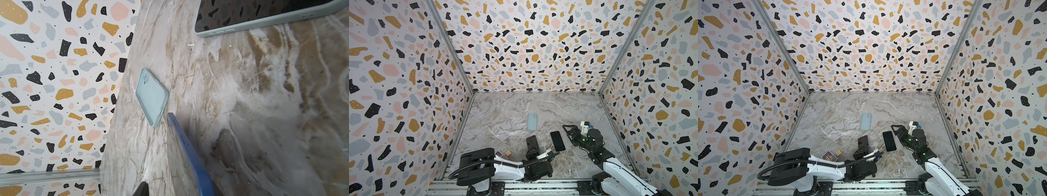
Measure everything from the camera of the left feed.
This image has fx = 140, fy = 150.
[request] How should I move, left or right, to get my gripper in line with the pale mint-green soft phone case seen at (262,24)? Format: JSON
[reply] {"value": "right"}
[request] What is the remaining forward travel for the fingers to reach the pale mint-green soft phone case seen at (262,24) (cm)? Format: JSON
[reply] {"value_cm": 8.1}
